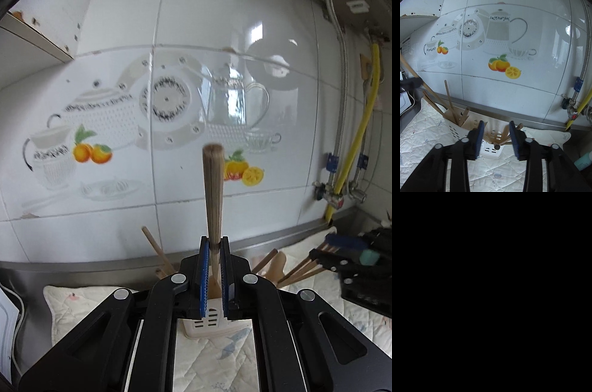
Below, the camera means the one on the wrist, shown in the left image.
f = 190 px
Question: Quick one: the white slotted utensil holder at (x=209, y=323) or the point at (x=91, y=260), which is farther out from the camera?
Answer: The point at (x=91, y=260), by depth.

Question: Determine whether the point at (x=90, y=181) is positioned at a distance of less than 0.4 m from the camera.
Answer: yes

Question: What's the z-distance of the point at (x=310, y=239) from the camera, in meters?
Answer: Somewhere near 0.403 m.

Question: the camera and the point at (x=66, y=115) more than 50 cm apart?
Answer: no

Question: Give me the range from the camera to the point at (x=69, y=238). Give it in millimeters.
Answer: I'd say 281 mm.

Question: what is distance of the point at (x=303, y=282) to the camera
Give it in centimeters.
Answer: 37.0 cm.

